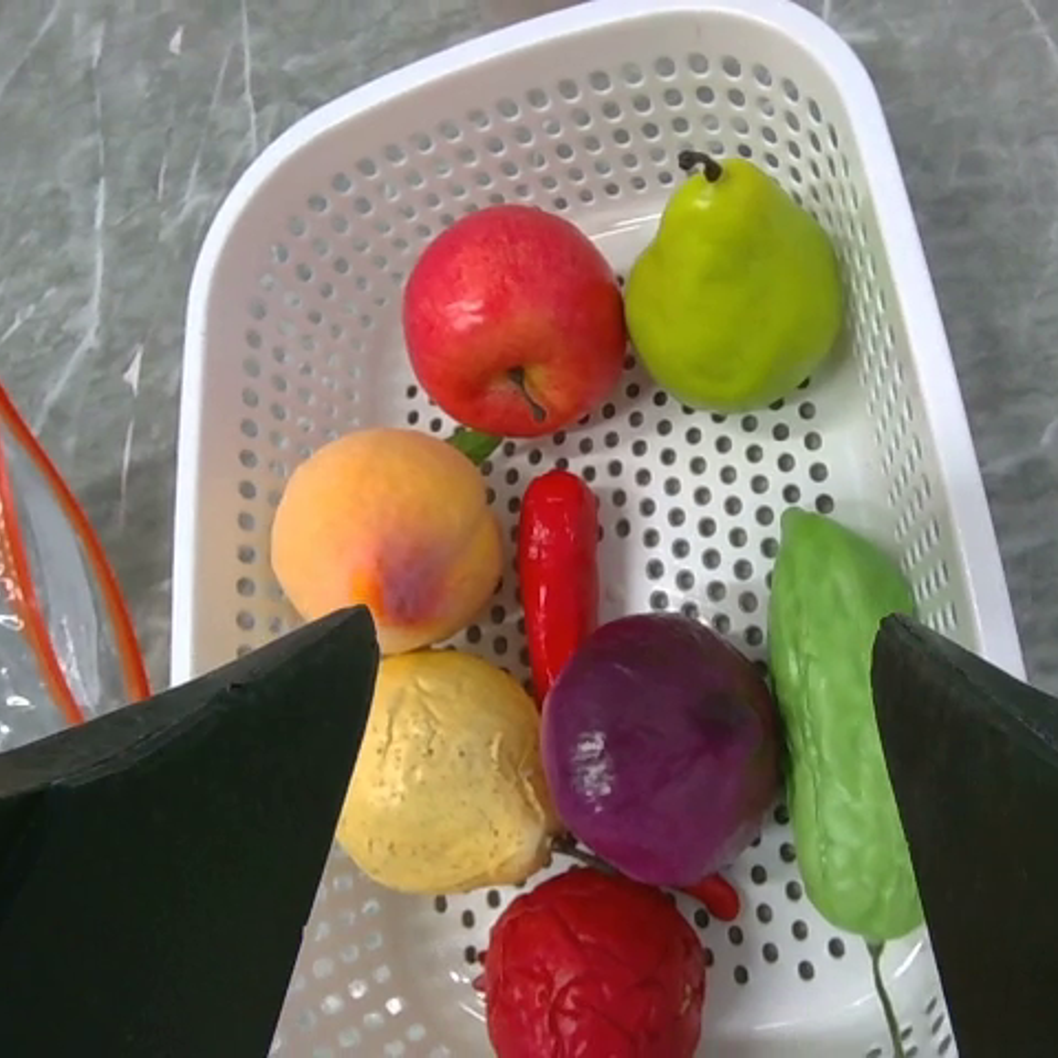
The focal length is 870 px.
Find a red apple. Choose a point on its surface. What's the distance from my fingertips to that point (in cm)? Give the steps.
Where the fingertips would meet: at (616, 632), depth ≈ 14.9 cm
Red apple: at (514, 316), depth ≈ 27.8 cm
Ahead = object depth − fingertip depth = 27.8 − 14.9 = 12.9 cm
Right of the fingertips ≈ -3.7 cm
Down from the fingertips ≈ -8.5 cm
Total distance = √(ahead² + right² + down²) = √(12.9² + (-3.7)² + (-8.5)²) = 15.9 cm
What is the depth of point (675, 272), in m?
0.262
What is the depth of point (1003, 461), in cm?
29.5
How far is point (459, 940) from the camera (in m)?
0.308
